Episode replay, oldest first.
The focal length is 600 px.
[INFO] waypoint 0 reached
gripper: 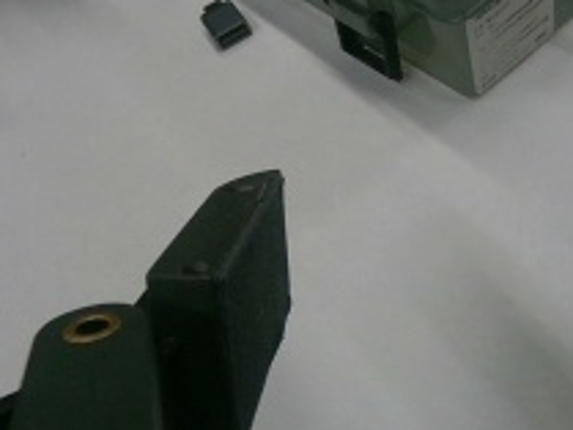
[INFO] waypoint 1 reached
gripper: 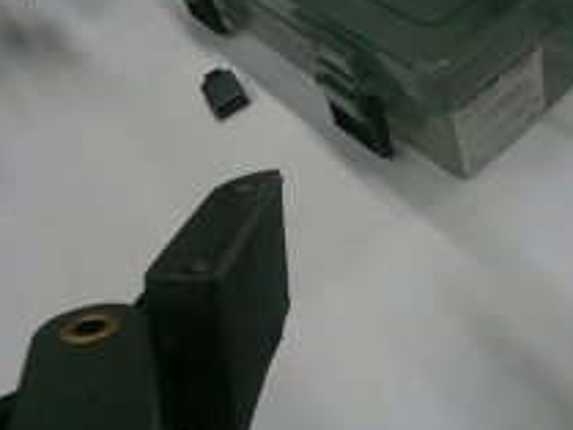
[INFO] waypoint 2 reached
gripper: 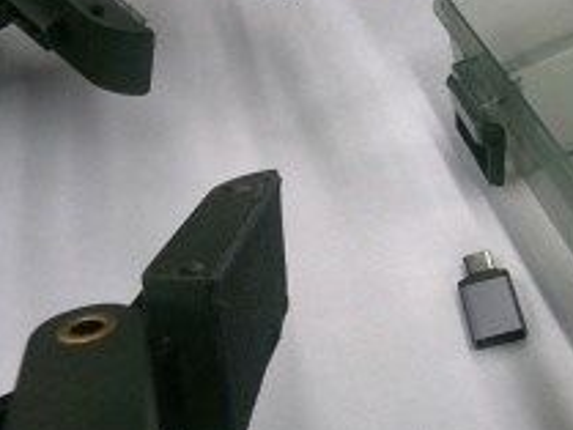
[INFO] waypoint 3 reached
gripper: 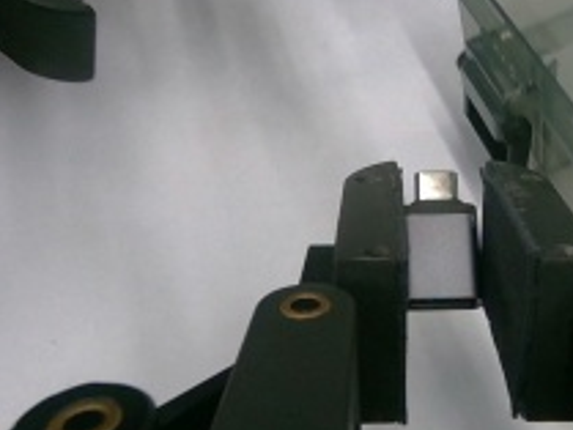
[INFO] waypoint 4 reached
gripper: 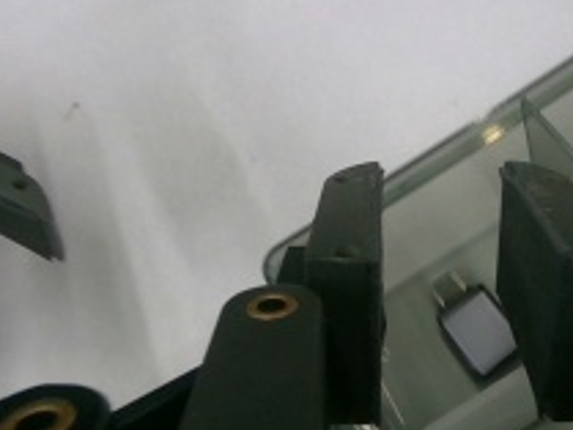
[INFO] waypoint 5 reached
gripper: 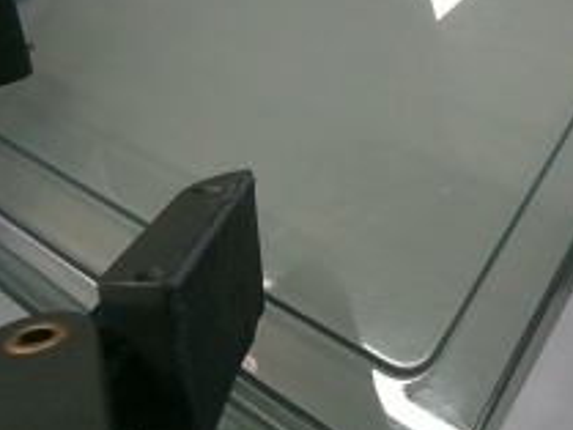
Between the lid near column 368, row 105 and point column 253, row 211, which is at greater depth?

The lid near column 368, row 105.

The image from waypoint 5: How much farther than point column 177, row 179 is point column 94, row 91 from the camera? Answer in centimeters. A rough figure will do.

3cm.

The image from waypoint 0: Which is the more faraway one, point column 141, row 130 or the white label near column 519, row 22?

Point column 141, row 130.

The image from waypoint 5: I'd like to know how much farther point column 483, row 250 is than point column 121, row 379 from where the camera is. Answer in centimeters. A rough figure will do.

4cm.

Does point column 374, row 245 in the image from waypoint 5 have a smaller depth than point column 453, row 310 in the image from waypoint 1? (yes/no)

Yes.

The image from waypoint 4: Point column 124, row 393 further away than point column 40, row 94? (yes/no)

No.

